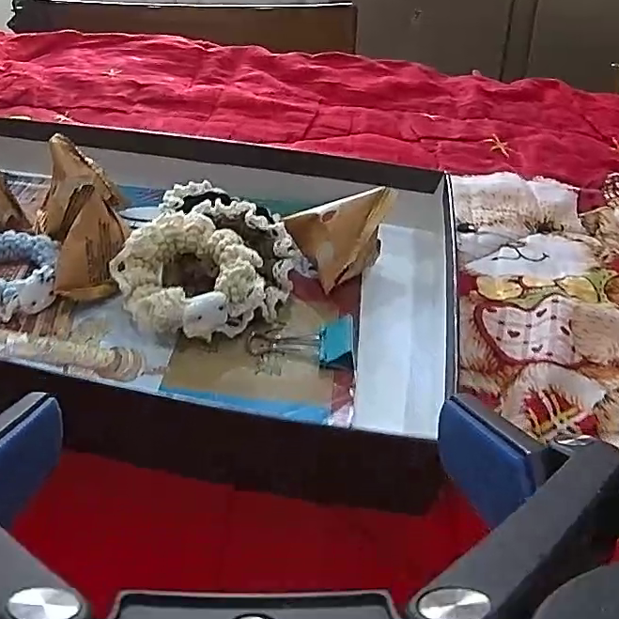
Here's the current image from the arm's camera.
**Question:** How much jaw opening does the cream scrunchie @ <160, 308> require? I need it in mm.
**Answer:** 70 millimetres

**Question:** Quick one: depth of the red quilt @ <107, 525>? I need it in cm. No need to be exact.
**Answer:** 24 centimetres

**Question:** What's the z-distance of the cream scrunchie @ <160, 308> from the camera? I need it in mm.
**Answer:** 306 millimetres

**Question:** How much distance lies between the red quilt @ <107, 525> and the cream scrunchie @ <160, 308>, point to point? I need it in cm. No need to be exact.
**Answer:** 10 centimetres

